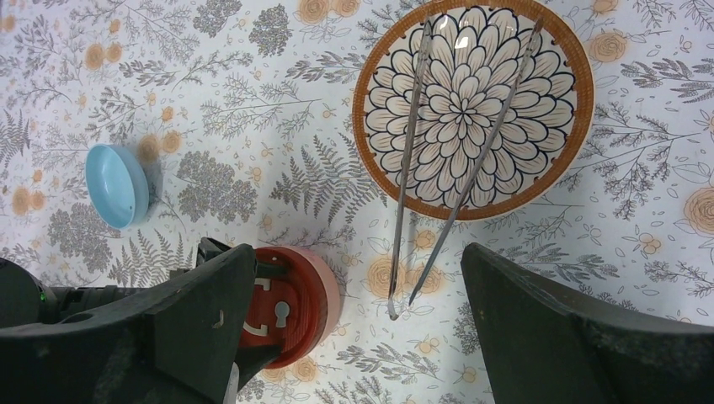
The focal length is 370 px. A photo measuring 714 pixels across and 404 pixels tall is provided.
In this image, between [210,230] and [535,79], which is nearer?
[535,79]

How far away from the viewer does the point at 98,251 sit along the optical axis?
515mm

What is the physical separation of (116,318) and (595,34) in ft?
1.303

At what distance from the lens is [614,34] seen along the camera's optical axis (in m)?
0.315

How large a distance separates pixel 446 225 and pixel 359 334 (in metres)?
0.163

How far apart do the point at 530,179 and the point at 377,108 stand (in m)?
0.157

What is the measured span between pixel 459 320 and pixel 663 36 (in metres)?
0.302

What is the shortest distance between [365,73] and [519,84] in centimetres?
14.3

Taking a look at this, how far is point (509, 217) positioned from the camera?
337 millimetres

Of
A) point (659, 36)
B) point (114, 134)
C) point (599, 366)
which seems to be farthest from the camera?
point (114, 134)

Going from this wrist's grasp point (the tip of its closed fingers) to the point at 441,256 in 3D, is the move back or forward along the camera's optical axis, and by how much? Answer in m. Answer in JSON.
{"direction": "forward", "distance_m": 0.208}

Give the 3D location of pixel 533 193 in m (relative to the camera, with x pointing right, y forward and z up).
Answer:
(0.143, 0.300, 0.011)

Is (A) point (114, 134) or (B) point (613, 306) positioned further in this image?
(A) point (114, 134)

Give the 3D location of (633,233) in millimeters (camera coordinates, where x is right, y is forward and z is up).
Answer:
(231, 305, -23)

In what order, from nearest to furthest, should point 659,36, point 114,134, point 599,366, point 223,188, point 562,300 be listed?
1. point 599,366
2. point 562,300
3. point 659,36
4. point 223,188
5. point 114,134

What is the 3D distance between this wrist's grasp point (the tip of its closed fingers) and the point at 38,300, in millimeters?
162

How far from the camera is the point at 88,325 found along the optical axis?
2.70 inches

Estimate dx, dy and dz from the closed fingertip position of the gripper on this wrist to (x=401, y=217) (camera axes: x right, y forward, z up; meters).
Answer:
(0.037, 0.172, 0.008)

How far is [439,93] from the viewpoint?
0.353 m

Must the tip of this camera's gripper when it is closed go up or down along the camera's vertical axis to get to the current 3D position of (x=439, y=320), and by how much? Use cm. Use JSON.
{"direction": "down", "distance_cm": 9.3}

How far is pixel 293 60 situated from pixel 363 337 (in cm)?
32.0

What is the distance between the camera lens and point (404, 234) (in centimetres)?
37.0

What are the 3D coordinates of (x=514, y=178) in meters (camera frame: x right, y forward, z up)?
(0.136, 0.321, 0.024)

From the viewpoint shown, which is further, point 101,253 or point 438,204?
point 101,253

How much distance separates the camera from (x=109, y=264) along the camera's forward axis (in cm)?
50.7

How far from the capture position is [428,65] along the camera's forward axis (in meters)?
0.358

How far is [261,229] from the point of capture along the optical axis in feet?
1.399
